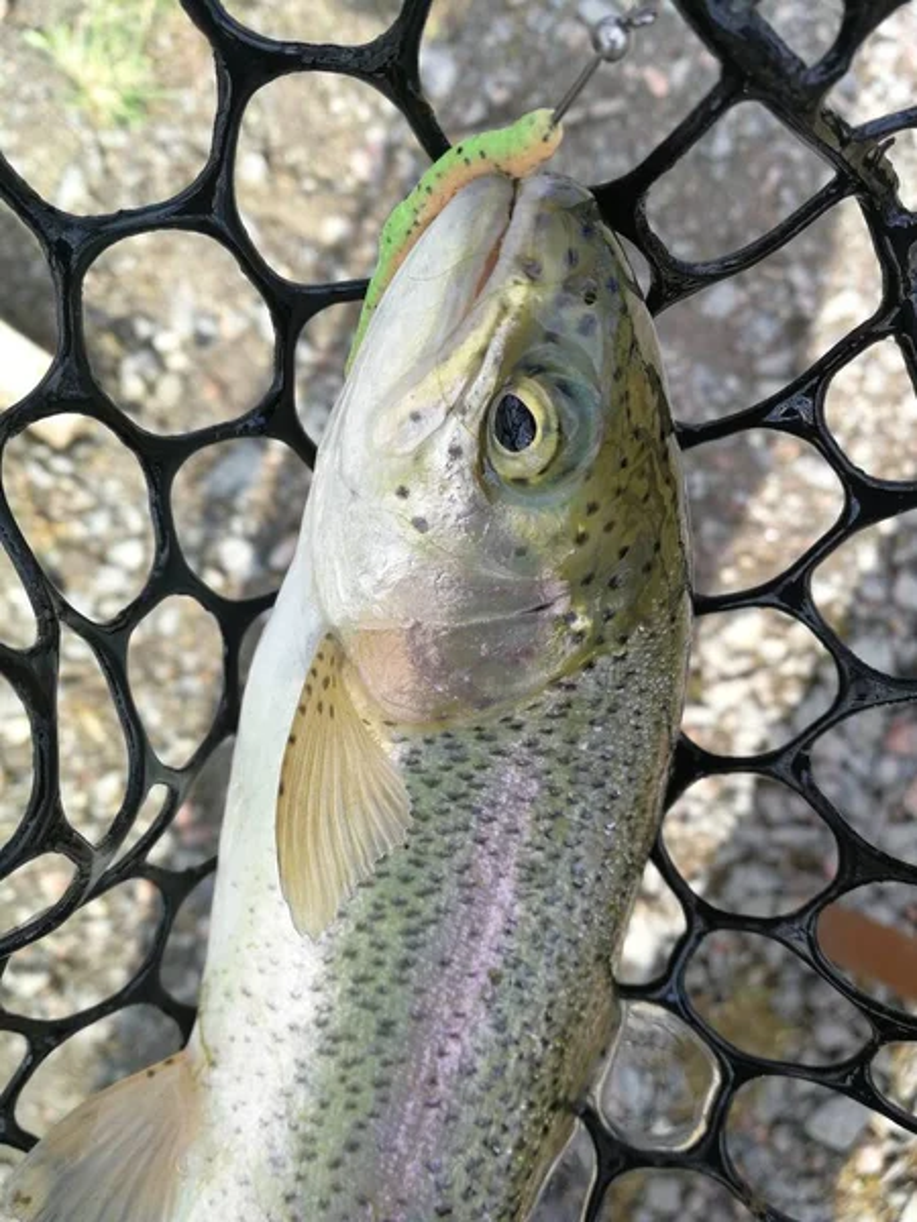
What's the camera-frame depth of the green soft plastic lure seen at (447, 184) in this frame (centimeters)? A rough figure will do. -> 27 cm
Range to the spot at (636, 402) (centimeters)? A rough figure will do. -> 27 cm
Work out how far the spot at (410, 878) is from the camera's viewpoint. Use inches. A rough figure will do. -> 11 in
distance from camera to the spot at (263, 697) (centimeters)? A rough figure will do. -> 30 cm
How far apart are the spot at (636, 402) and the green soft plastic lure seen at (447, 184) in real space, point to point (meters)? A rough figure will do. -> 0.04 m
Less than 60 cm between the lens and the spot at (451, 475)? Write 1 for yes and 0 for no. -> 1
